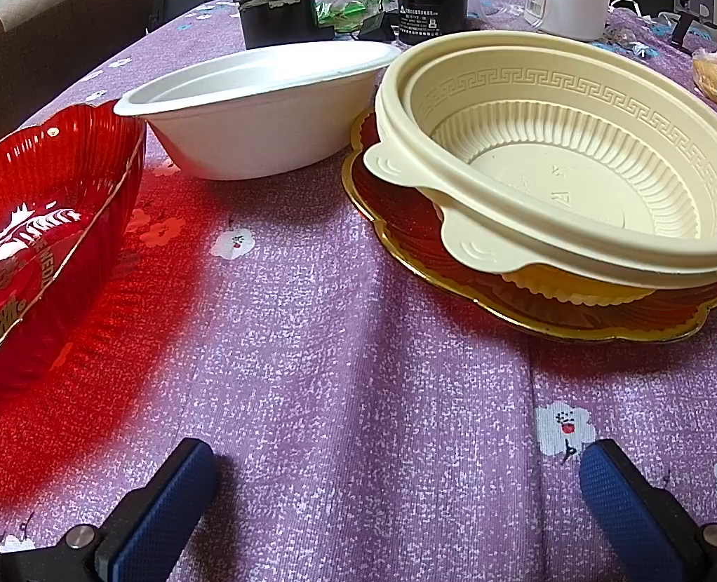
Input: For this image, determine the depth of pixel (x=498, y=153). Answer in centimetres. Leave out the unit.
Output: 16.8
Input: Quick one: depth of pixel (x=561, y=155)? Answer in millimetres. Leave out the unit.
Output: 167
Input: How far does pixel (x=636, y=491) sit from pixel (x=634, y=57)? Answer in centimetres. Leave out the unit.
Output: 40.7
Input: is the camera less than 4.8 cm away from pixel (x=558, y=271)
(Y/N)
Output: N
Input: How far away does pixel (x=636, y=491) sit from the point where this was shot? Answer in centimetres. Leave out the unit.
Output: 7.0
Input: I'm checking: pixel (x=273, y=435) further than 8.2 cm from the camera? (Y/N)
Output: Y
